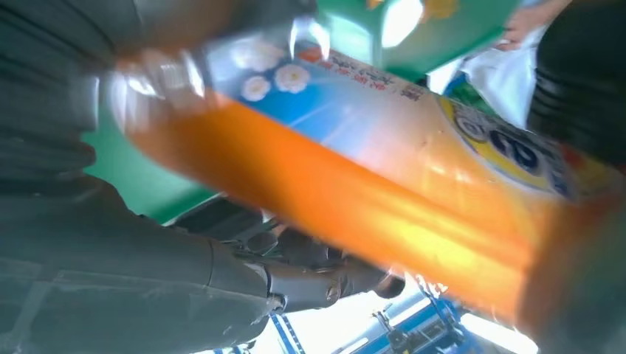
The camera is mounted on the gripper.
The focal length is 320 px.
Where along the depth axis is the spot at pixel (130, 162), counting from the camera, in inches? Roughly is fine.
18 in
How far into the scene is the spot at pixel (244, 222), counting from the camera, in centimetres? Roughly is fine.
78 cm
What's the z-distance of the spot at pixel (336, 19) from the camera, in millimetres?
419 mm
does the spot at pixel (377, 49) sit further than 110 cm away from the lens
No
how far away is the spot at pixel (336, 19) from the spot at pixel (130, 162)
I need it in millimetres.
359 mm
